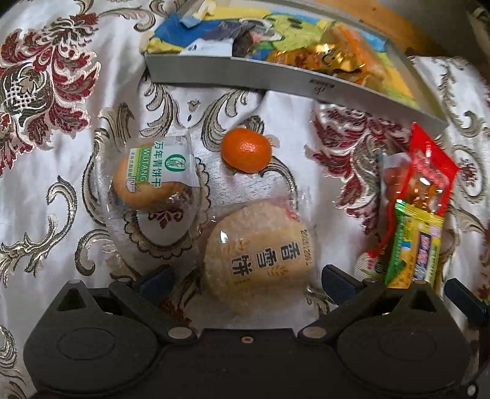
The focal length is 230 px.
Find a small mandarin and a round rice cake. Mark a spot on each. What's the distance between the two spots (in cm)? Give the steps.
Small mandarin: pixel (246, 150), depth: about 15.1 cm
Round rice cake: pixel (259, 250), depth: about 13.4 cm
Difference in the image plane: about 6.4 cm
Depth difference = 15.1 - 13.4 = 1.7 cm
Total distance = sqrt(difference in the image plane^2 + depth difference^2) = sqrt(6.4^2 + 1.7^2) = 6.6 cm
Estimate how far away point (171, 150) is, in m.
0.141
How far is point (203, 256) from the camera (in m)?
0.142
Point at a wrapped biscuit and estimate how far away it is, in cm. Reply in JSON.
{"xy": [153, 175], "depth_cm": 13.5}
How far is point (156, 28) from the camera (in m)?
0.175
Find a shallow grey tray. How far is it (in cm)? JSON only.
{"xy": [276, 81], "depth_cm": 18.6}
